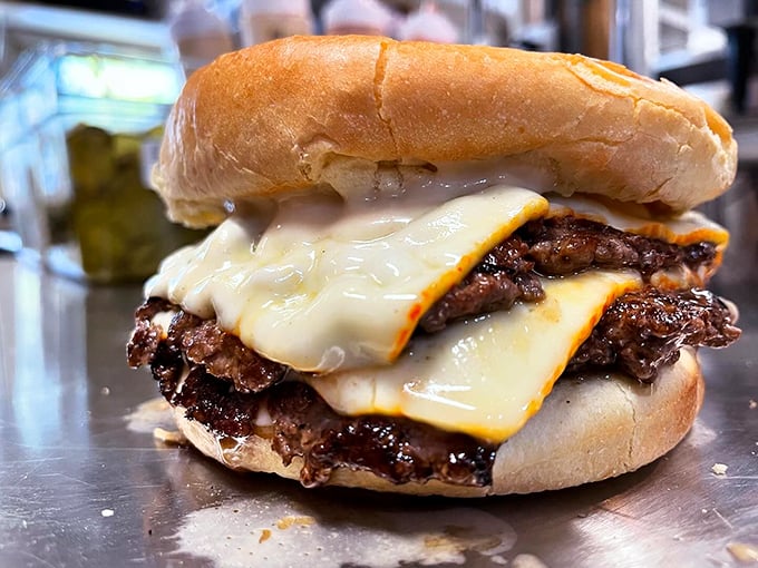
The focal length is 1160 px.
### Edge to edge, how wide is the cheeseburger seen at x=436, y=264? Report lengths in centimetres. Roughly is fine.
~11 centimeters

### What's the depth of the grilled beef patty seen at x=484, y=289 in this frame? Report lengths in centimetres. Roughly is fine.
~22 centimeters

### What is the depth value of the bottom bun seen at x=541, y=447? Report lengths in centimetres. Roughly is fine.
~22 centimeters

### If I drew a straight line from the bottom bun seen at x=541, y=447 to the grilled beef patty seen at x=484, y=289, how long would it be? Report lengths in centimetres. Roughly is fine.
~3 centimeters

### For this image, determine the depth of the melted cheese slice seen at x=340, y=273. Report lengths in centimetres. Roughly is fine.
~22 centimeters

